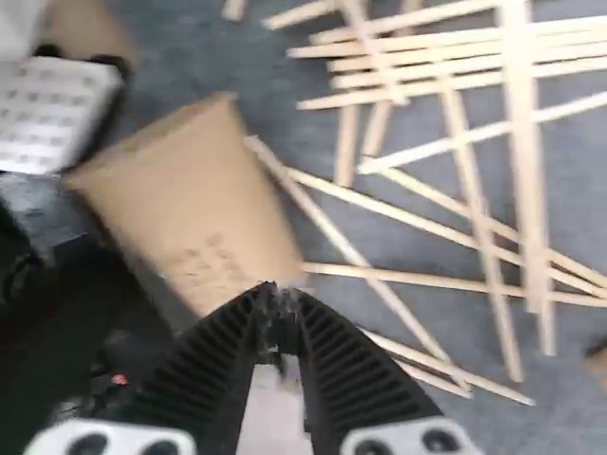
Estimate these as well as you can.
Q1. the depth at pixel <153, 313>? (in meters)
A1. 0.242 meters

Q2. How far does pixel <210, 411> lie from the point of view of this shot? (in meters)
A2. 0.085 meters

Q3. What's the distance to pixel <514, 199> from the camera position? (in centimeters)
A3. 22.1 centimeters

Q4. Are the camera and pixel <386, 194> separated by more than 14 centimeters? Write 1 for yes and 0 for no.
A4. 1

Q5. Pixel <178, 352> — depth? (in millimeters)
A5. 98 millimeters

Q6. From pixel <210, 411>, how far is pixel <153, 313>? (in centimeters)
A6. 17.2 centimeters

